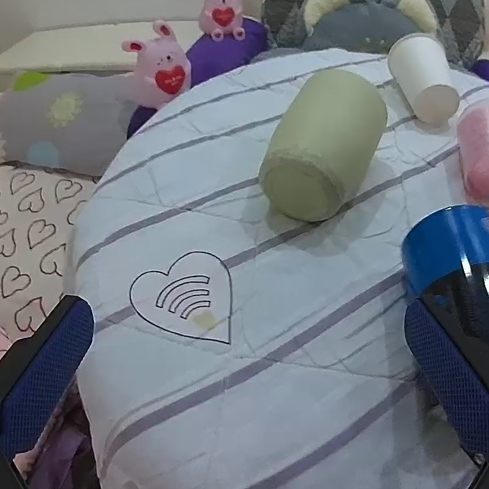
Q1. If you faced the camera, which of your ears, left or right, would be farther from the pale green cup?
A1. right

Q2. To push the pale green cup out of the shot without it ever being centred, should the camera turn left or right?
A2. left

